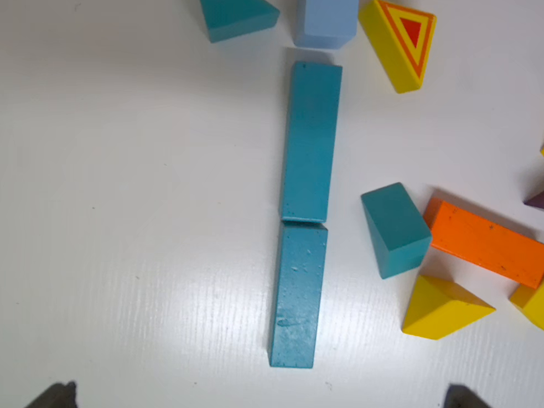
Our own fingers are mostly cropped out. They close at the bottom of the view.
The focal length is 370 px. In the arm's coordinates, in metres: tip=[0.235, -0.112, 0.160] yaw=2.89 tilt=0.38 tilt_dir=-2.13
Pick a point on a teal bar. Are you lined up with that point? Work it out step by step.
Teal bar: at (314, 78)
Spot straight below the gripper: (232, 250)
Gap right in the image ≈ 0.049 m
Gap up in the image ≈ 0.100 m
Image right, in the arm's axes = (cos(yaw), sin(yaw)) = (cos(2.89), sin(2.89)) = (-0.969, 0.249)
Image up, in the arm's axes = (-sin(yaw), cos(yaw)) = (-0.249, -0.969)
Move = gap right · image right + gap up · image up = 0.049 · (-0.969, 0.249) + 0.100 · (-0.249, -0.969) = (-0.072, -0.085) m
Goal = tip + move = (0.235, -0.112) + (-0.072, -0.085) = (0.163, -0.197) m
Distance to move = √((-0.072)² + (-0.085)²) = 0.111 m
Lined up (within 0.02 m)? 0.111 ≥ 0.02, so no
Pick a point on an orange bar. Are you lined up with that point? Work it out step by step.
Orange bar: at (469, 238)
Spot straight below the gripper: (232, 250)
Gap right in the image ≈ 0.154 m
Gap up in the image ≈ 0.007 m
Image right, in the arm's axes = (cos(yaw), sin(yaw)) = (cos(2.89), sin(2.89)) = (-0.969, 0.249)
Image up, in the arm's axes = (-sin(yaw), cos(yaw)) = (-0.249, -0.969)
Move = gap right · image right + gap up · image up = 0.154 · (-0.969, 0.249) + 0.007 · (-0.249, -0.969) = (-0.151, 0.032) m
Goal = tip + move = (0.235, -0.112) + (-0.151, 0.032) = (0.084, -0.080) m
Distance to move = √((-0.151)² + 0.032²) = 0.154 m
Lined up (within 0.02 m)? 0.154 ≥ 0.02, so no
